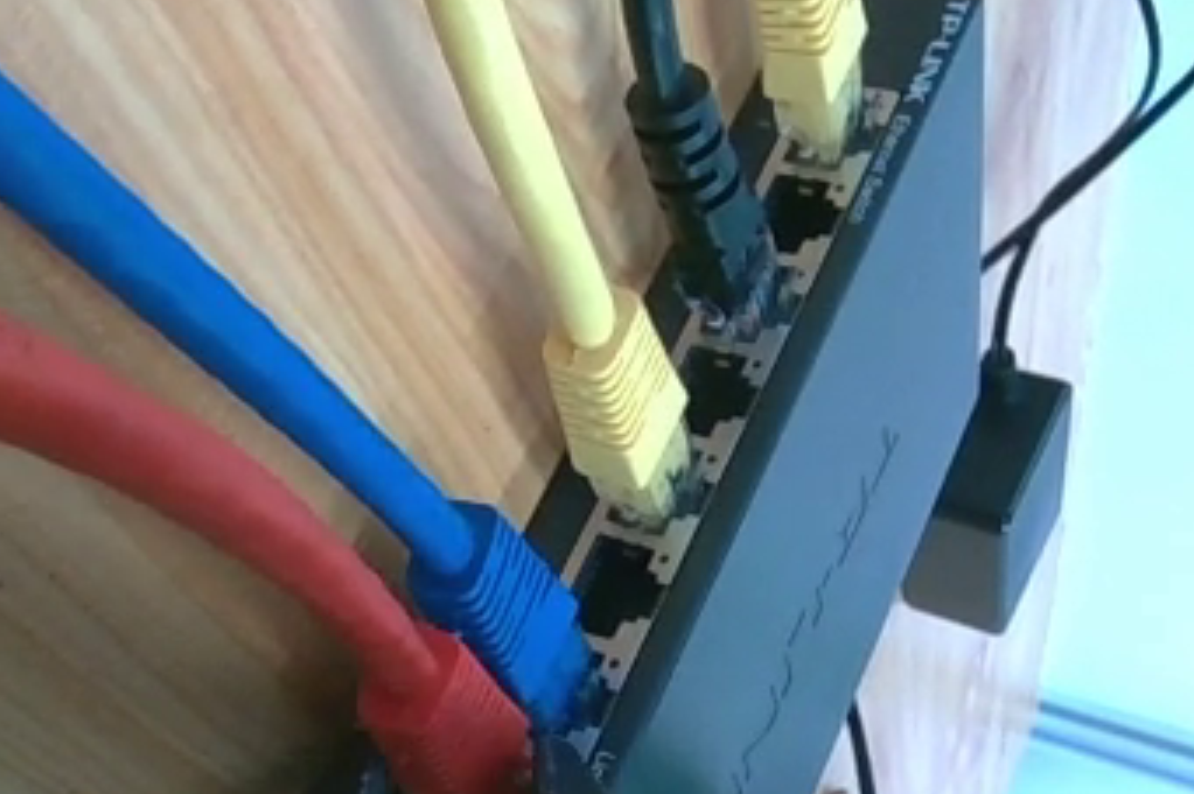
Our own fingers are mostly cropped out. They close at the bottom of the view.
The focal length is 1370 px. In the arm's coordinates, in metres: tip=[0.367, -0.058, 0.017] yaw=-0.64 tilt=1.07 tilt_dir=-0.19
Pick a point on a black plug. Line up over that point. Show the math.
Black plug: pixel (996, 508)
Spot straight below the gripper: (454, 785)
Gap right in the picture ~ 0.224 m
Gap up in the picture ~ -0.045 m, after correcting for the viewing angle (in raw pixels, the point is above the landing spot)
Picture right, in the arm's axes = (cos(yaw), sin(yaw)) = (cos(-0.64), sin(-0.64)) = (0.802, -0.597)
Picture up, in the arm's axes = (-sin(yaw), cos(yaw)) = (0.597, 0.802)
Move = gap right * picture right + gap up * picture up = 0.224 * (0.802, -0.597) + (-0.045) * (0.597, 0.802) = (0.153, -0.170) m
Goal = tip + move = (0.367, -0.058) + (0.153, -0.170) = (0.520, -0.228) m
Distance to move = sqrt(0.153**2 + (-0.170)**2) = 0.229 m
Lined up to begin with (within 0.02 m)? 0.229 >= 0.02, so no
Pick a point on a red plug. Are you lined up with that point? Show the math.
Red plug: pixel (453, 736)
Spot straight below the gripper: (454, 785)
Gap right in the picture ~ -0.009 m
Gap up in the picture ~ 0.013 m
Picture right, in the arm's axes = (cos(yaw), sin(yaw)) = (cos(-0.64), sin(-0.64)) = (0.802, -0.597)
Picture up, in the arm's axes = (-sin(yaw), cos(yaw)) = (0.597, 0.802)
Move = gap right * picture right + gap up * picture up = -0.009 * (0.802, -0.597) + 0.013 * (0.597, 0.802) = (0.001, 0.016) m
Goal = tip + move = (0.367, -0.058) + (0.001, 0.016) = (0.368, -0.042) m
Distance to move = sqrt(0.001**2 + 0.016**2) = 0.016 m
Lined up (within 0.02 m)? 0.016 < 0.02, so yes
